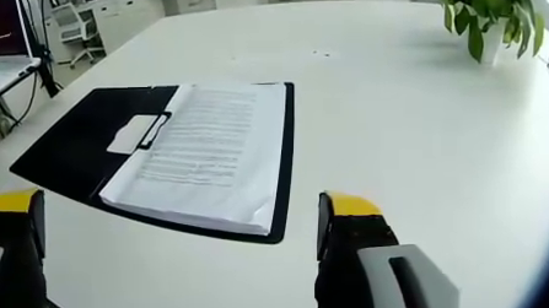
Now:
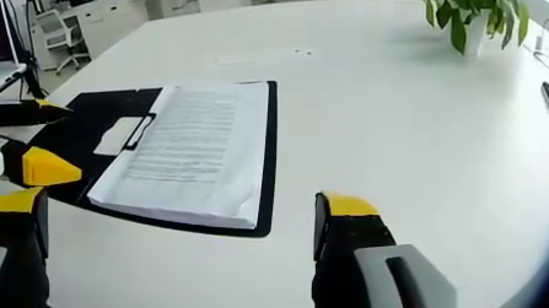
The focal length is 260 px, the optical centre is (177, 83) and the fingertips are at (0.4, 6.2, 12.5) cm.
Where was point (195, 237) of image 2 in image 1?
[207, 241]
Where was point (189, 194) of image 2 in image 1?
[203, 197]
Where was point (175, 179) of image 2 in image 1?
[189, 181]
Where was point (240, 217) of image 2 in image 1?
[254, 223]
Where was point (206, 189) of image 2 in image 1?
[221, 193]
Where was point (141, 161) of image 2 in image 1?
[156, 161]
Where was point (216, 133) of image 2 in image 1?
[232, 134]
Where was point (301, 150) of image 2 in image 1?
[317, 154]
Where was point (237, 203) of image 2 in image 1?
[252, 209]
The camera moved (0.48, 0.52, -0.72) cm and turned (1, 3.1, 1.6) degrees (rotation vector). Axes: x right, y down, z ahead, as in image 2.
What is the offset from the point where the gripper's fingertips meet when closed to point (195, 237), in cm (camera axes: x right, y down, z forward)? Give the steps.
In image 1: (207, 241)
Lens distortion: too large to triangulate
Estimated depth ~ 23.9 cm
Right of the camera ~ 2.0 cm
Down from the camera ~ 16.3 cm
From the fingertips = (right, down, depth) - fingertips = (2.0, 16.3, 23.9) - (0.4, 6.2, 12.5) = (1.6, 10.1, 11.4) cm
Between the fingers? no
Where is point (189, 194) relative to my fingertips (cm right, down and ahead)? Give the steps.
In image 1: (203, 197)
Lens distortion: small
Corrected for the turn = (203, 197) rotated by (-1, -3.1, -1.6) degrees = (192, 201)
Shift in y = 201 - 194 = 7 px, too small to triangulate
Estimated depth ~ 27.9 cm
Right of the camera ~ 1.4 cm
Down from the camera ~ 12.8 cm
From the fingertips = (right, down, depth) - fingertips = (1.4, 12.8, 27.9) - (0.4, 6.2, 12.5) = (1.0, 6.6, 15.4) cm
Between the fingers? no
